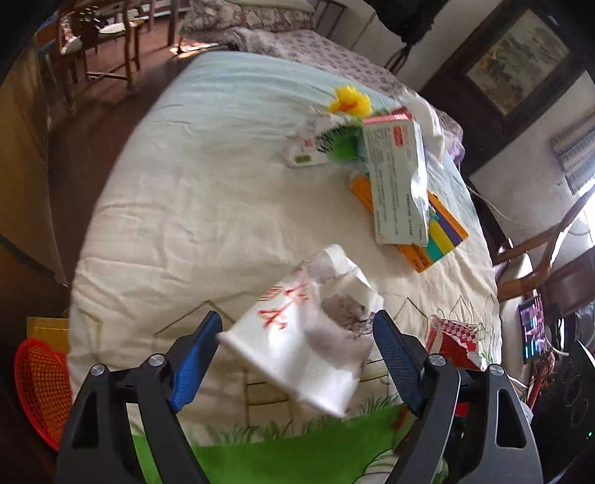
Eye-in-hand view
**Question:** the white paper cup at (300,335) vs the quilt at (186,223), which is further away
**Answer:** quilt

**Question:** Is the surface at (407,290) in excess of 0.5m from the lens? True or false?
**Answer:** false

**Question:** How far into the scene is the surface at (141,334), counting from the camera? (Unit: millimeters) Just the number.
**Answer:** 108

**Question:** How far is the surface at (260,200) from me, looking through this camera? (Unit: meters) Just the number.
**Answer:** 0.168

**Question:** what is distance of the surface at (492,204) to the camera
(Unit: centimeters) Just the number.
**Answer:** 107.9

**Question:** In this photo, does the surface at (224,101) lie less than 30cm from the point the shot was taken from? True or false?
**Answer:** true

